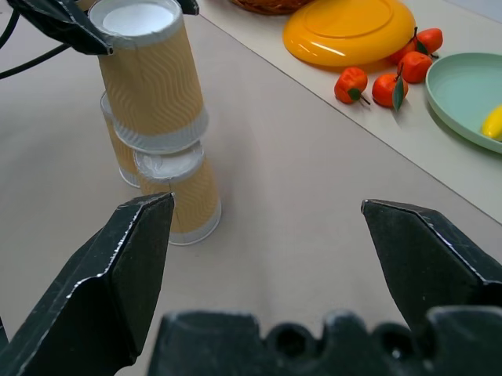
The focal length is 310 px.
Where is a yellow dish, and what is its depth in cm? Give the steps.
Pixel: (332, 33)
Opposite edges: (283, 33), (412, 33)
Size in the image = 412 - 283 = 129 px
True size ≈ 18.6 cm
Distance = focal length * true size / size in the image = 310 * 18.6 / 129 = 44.7 cm
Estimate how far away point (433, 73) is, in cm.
41.2
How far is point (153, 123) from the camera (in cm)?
20.3
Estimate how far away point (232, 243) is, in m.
0.275
